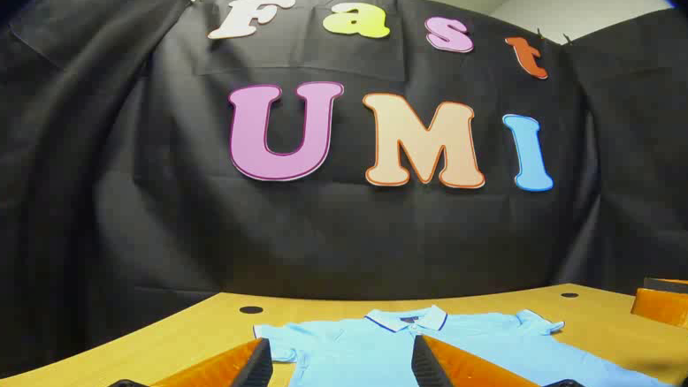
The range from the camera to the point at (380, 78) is 75.7 centimeters.
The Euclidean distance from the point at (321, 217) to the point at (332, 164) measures 15.3 centimeters.
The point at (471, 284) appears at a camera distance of 66.4 centimeters.
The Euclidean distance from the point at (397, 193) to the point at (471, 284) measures 34.7 centimeters.
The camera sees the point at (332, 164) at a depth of 70.3 centimeters.
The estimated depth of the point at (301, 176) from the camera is 69.6 centimeters.
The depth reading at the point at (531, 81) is 76.2 centimeters.
